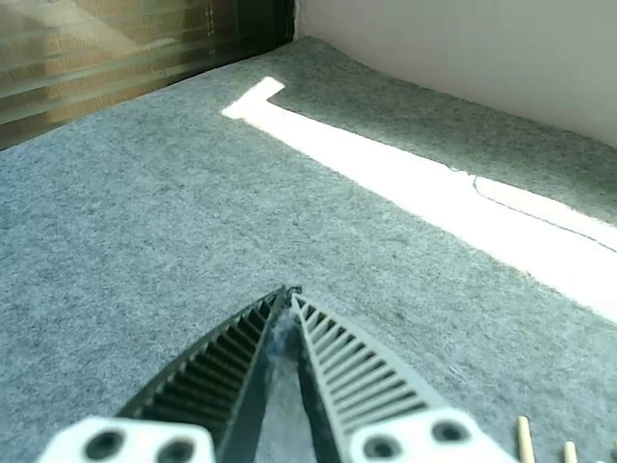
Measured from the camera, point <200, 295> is two hundred forty-three millimetres away.
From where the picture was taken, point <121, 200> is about two hundred ninety-eight millimetres away.
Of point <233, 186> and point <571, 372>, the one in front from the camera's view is point <571, 372>.
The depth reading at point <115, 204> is two hundred ninety-four millimetres.
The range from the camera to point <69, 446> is seventy-two millimetres.
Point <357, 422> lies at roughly eighty-five millimetres from the camera.
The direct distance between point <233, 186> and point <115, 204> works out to eighty millimetres.
